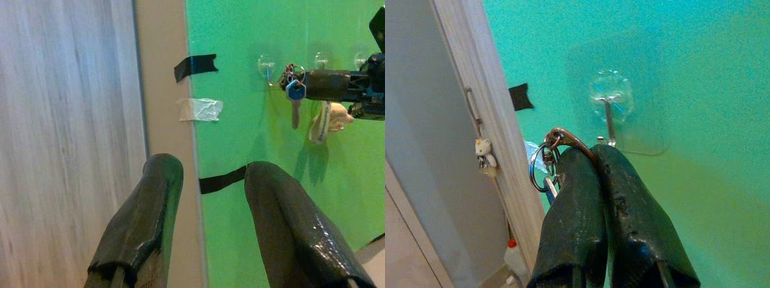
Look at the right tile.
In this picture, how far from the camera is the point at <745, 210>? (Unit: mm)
109 millimeters
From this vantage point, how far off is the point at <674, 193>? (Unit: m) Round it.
0.13 meters
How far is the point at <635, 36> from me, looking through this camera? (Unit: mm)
112 millimeters
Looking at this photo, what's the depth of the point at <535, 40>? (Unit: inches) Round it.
6 inches
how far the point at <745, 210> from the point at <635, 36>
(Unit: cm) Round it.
9 centimeters
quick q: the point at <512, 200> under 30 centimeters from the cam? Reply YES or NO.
NO
